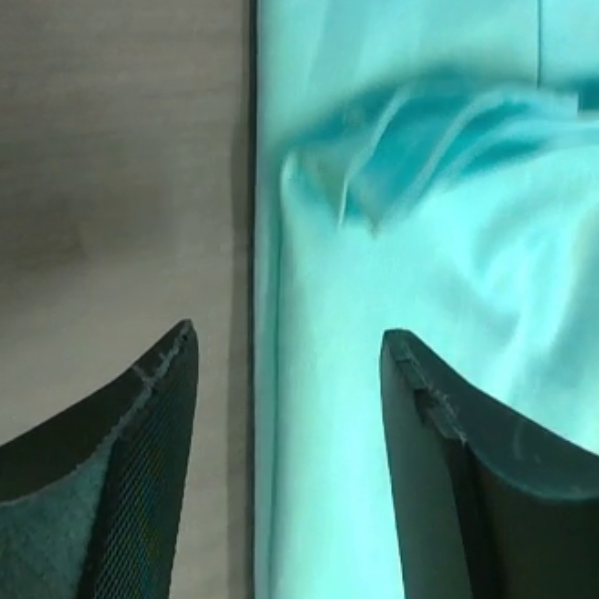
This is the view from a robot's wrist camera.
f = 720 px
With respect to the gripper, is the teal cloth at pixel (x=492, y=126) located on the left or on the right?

right

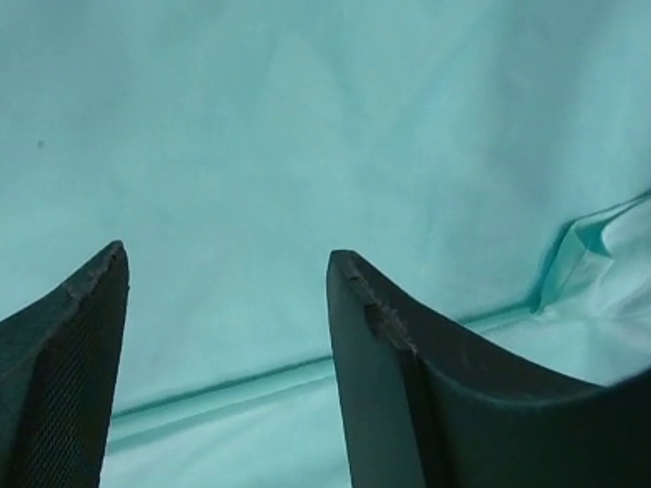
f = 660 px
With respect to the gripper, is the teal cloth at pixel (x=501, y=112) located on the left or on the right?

right

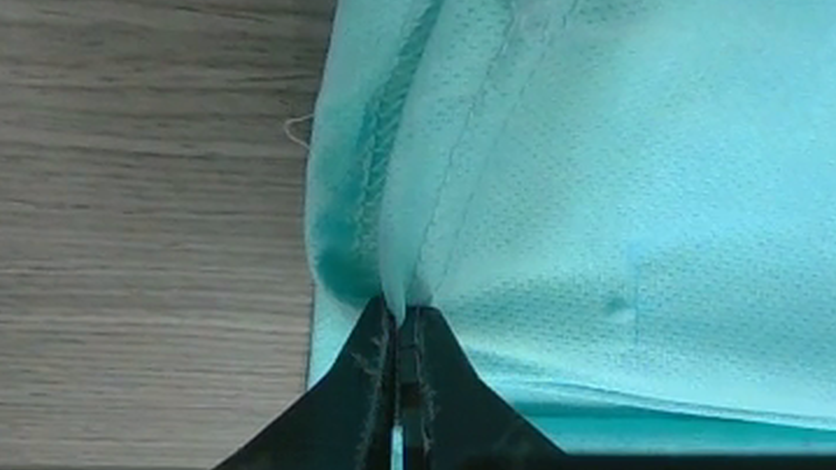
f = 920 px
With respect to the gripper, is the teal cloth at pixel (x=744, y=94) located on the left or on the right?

right

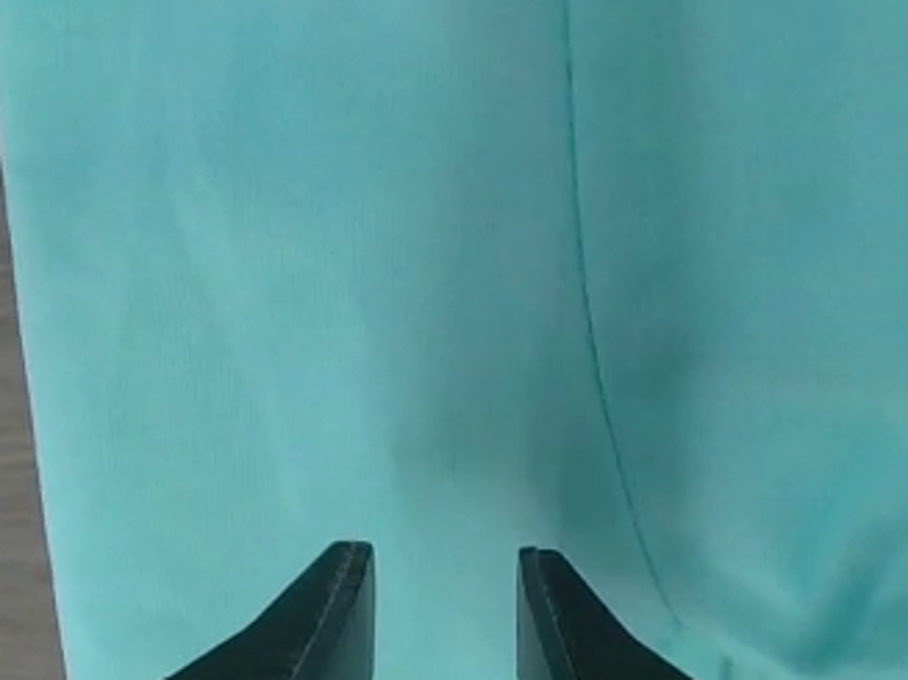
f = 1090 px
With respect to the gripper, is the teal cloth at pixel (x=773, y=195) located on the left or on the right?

right

